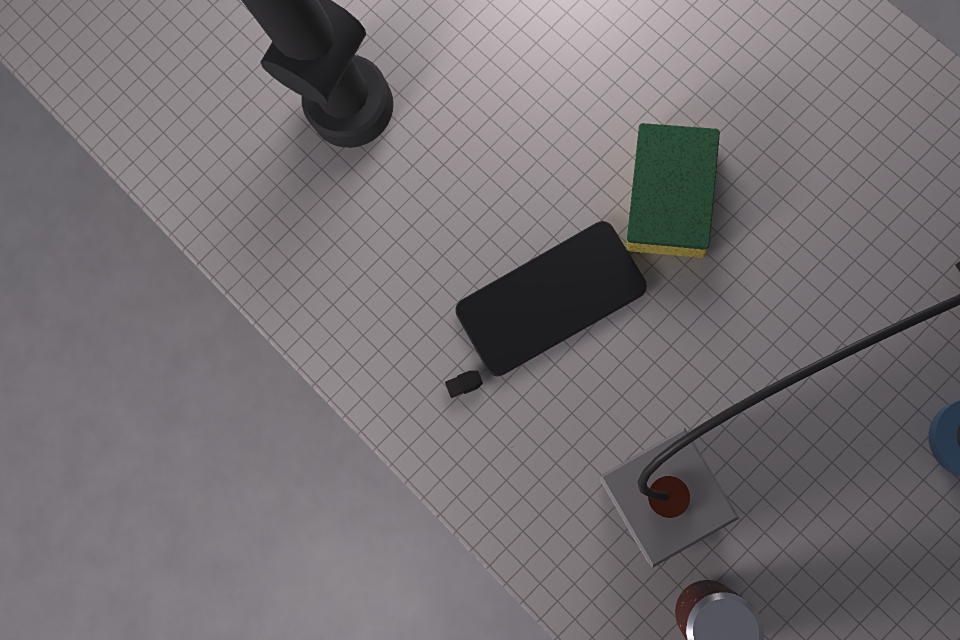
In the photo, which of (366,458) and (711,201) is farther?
(366,458)

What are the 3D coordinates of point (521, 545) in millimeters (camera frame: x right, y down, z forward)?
(35, 191, 867)

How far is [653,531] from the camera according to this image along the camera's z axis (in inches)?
27.98

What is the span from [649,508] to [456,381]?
23.8cm

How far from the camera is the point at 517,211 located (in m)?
0.920

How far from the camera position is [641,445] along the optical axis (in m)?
0.869

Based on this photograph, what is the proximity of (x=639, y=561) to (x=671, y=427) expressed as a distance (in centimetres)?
11.5

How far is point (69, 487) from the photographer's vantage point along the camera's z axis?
182.8 centimetres

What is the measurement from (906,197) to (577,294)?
11.55 inches

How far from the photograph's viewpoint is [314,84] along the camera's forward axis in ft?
2.649

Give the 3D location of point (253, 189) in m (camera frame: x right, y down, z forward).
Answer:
(-0.211, -0.122, 0.955)

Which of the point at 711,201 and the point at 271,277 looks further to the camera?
the point at 271,277

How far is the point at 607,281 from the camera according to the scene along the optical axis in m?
0.890

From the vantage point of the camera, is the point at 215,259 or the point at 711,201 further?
the point at 215,259

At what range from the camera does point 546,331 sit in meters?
0.888

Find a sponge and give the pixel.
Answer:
(673, 190)

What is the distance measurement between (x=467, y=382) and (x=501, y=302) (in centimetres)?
7.6

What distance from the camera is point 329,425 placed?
178.9cm
